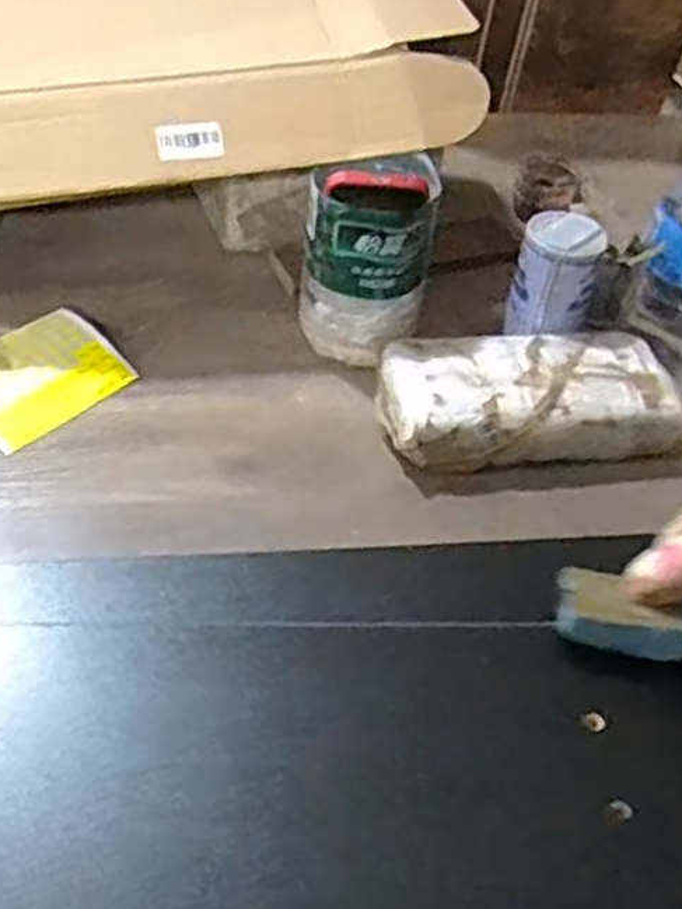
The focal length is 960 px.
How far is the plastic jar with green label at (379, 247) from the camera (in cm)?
80.1
